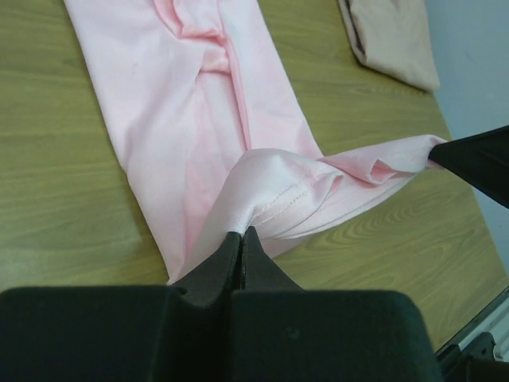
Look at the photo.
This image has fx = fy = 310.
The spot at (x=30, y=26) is 0 centimeters above the table.
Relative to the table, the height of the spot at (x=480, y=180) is 17 centimeters.
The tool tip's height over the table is 14 centimeters.
